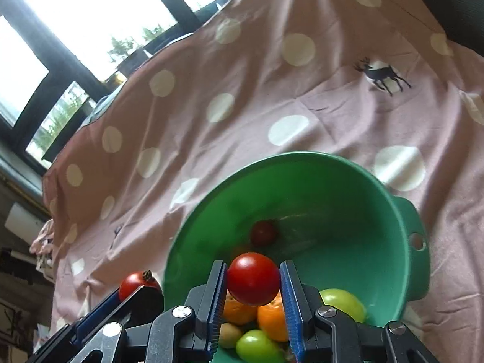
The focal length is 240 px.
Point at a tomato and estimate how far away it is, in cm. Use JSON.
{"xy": [253, 276], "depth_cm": 11.3}
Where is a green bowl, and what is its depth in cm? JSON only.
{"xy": [345, 230], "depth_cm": 21.1}
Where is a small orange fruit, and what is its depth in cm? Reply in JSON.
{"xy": [270, 316], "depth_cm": 17.1}
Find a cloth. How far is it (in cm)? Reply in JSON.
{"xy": [315, 102], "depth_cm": 35.0}
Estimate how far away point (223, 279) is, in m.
0.108
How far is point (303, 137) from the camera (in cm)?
30.8
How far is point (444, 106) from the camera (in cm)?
23.8
